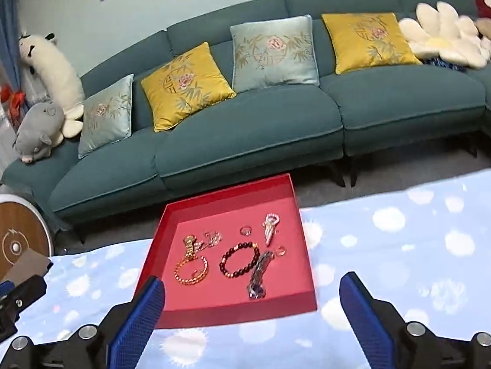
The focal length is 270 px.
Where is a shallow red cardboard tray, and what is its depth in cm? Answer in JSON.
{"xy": [241, 206], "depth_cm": 49.0}
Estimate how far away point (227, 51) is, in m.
1.246
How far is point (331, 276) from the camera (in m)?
0.322
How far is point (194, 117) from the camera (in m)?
1.093
